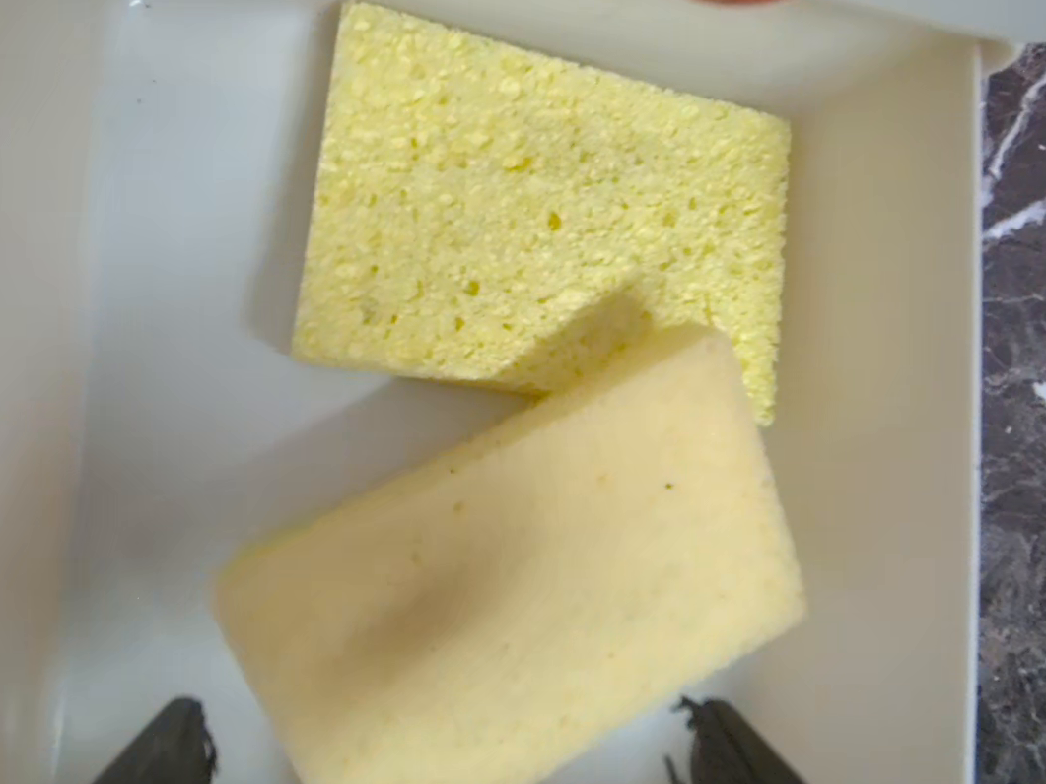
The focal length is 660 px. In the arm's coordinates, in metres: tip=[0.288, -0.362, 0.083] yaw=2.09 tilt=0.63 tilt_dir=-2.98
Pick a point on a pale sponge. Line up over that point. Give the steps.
Pale sponge: pixel (505, 580)
Spot straight below the gripper: (406, 664)
Gap right in the image ≈ 0.019 m
Gap up in the image ≈ 0.015 m
Image right, in the arm's axes = (cos(yaw), sin(yaw)) = (cos(2.09), sin(2.09)) = (-0.496, 0.868)
Image up, in the arm's axes = (-sin(yaw), cos(yaw)) = (-0.868, -0.496)
Move = gap right × image right + gap up × image up = 0.019 × (-0.496, 0.868) + 0.015 × (-0.868, -0.496) = (-0.022, 0.009) m
Target = tip + move = (0.288, -0.362) + (-0.022, 0.009) = (0.266, -0.353) m
Length of the move = √((-0.022)² + 0.009²) = 0.024 m
Lined up already (within 0.02 m)? 0.024 ≥ 0.02, so no
